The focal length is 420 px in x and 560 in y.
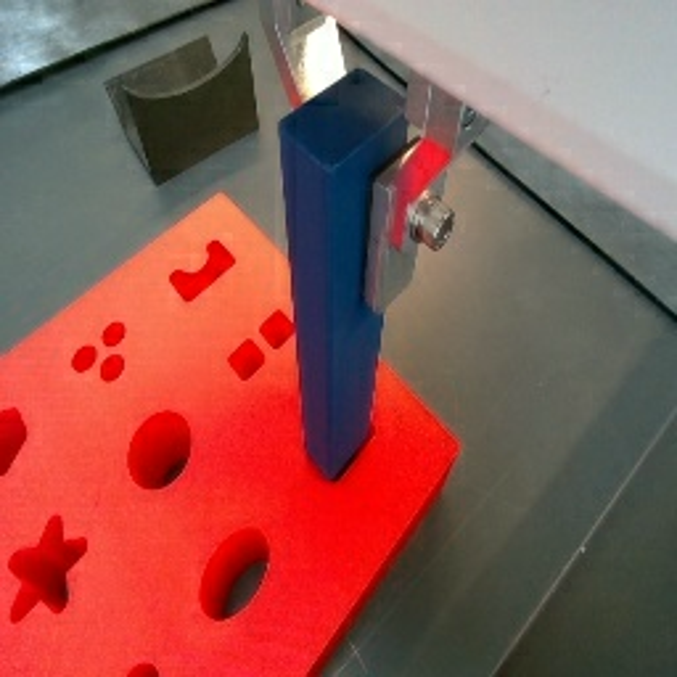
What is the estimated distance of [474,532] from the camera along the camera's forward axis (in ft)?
0.839

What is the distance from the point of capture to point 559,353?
1.028ft

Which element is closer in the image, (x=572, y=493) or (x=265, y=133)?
(x=572, y=493)

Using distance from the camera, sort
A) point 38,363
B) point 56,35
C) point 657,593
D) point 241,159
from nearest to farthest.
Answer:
point 657,593, point 38,363, point 241,159, point 56,35

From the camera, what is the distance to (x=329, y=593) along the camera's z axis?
19.6cm

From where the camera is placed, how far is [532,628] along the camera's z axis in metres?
0.229

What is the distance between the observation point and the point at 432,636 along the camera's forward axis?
0.231 m

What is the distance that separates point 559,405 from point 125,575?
0.284 metres

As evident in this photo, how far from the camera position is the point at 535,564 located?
24.7 centimetres

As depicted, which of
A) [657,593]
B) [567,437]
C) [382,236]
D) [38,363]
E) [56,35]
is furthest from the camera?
[56,35]

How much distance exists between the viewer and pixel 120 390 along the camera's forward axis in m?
0.246

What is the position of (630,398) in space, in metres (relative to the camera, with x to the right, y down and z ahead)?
(0.216, 0.031, 0.295)

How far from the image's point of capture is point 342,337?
0.489 feet

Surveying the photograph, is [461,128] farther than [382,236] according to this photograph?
No

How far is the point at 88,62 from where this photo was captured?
513 millimetres

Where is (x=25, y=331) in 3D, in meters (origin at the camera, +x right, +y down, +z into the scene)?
(-0.245, -0.006, 0.328)

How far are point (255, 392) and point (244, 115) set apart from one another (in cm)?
27.3

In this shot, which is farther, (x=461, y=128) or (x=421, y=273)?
(x=421, y=273)

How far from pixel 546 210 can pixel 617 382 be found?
141mm

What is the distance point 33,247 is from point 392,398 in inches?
13.50

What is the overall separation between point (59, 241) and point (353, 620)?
34.9 centimetres

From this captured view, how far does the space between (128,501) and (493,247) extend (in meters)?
0.316

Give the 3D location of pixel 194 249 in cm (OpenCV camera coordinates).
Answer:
(-9.8, -4.9, 29.6)
